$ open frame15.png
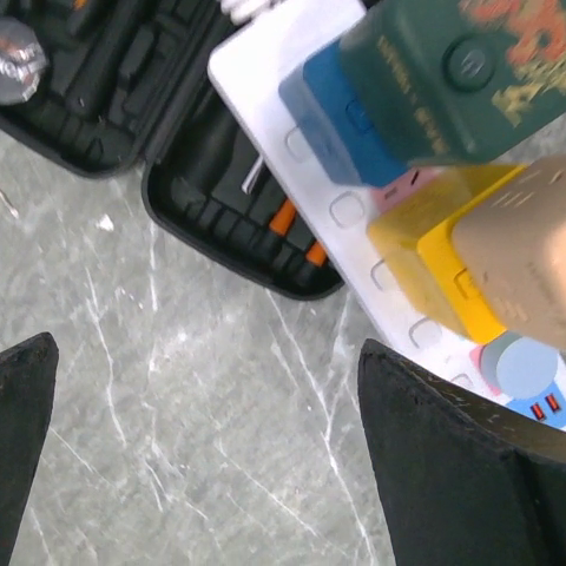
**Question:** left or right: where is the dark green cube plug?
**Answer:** Right

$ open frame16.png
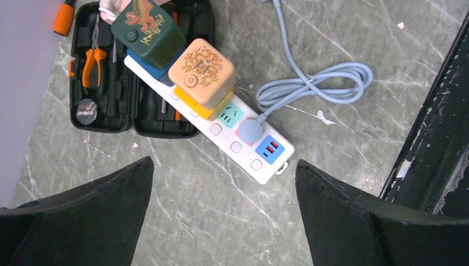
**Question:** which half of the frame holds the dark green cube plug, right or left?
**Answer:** Left

